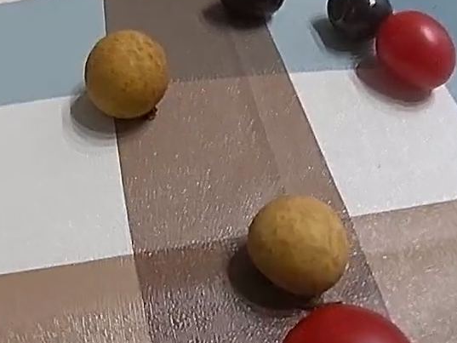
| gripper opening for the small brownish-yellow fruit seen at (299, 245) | 2.6 centimeters |
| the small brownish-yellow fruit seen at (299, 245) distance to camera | 12.7 centimeters |
